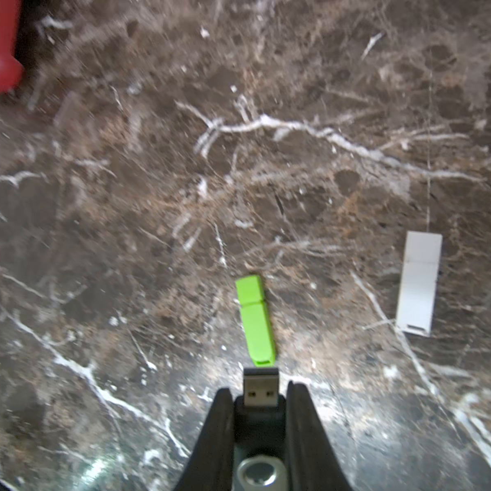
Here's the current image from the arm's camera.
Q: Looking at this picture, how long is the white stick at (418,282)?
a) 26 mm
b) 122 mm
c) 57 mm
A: c
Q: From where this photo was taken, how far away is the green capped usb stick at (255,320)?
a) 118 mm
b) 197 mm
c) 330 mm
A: b
